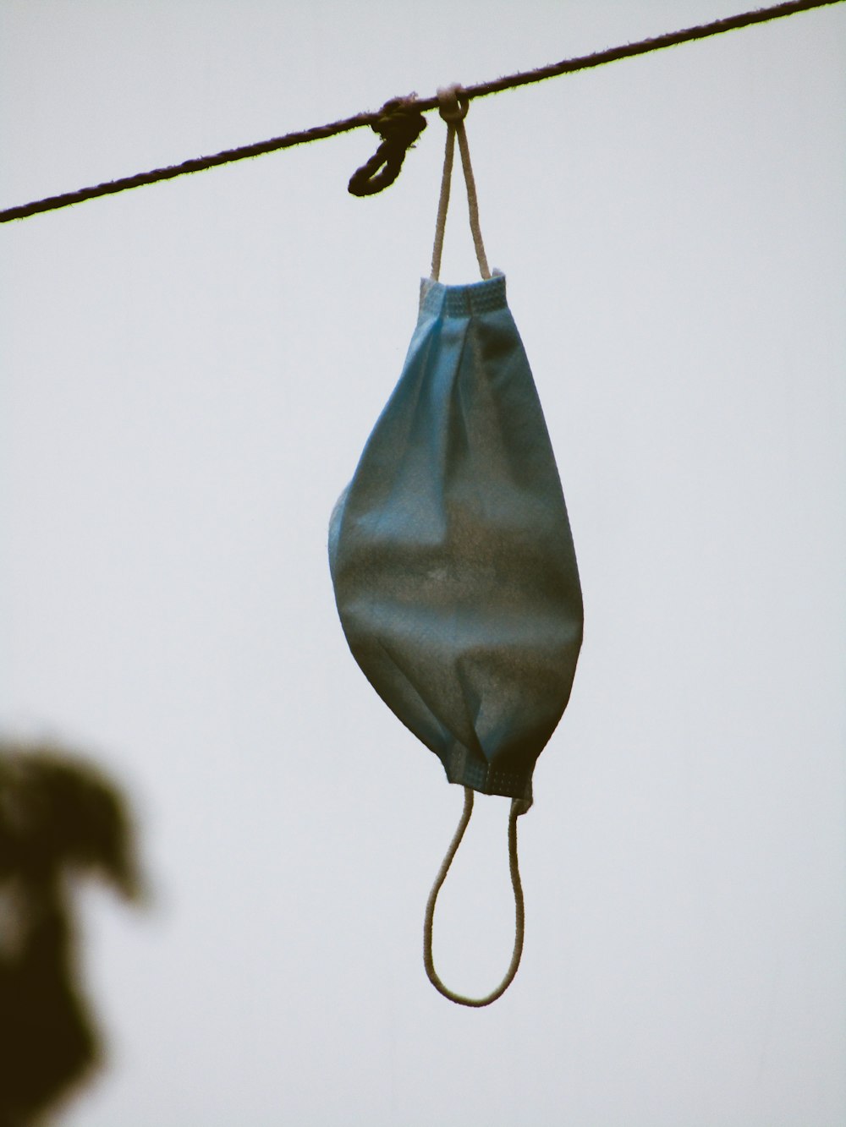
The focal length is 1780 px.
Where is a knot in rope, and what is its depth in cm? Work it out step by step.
Position in the image: (392, 146)
Edge pixels: (364, 195), (415, 95)
Apparent size = √((415 - 364)² + (195 - 95)²) = 112 px
True size ≈ 3.6 cm
Distance = focal length × true size / apparent size = 1780 × 3.6 / 112 = 57.2 cm
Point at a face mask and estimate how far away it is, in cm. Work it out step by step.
Position in the image: (465, 551)
Edge pixels: (445, 98), (486, 1004)
Apparent size = √((486 - 445)² + (1004 - 98)²) = 907 px
True size ≈ 29.9 cm
Distance = focal length × true size / apparent size = 1780 × 29.9 / 907 = 58.7 cm
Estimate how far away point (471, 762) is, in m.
0.587
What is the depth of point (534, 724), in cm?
58.0
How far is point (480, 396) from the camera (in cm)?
58.7
